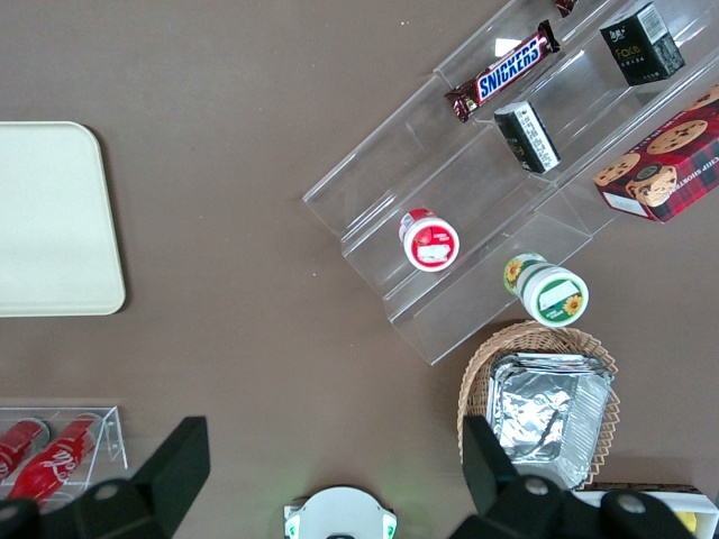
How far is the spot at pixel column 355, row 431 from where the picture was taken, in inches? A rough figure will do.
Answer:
approximately 28 inches
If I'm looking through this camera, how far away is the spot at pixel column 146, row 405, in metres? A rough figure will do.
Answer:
approximately 0.69 metres
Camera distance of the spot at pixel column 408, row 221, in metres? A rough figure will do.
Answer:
approximately 0.42 metres
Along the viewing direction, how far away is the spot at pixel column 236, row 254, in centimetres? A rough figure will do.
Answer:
approximately 61 centimetres
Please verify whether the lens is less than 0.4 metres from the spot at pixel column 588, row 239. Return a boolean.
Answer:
false
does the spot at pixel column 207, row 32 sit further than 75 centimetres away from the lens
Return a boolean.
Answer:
false
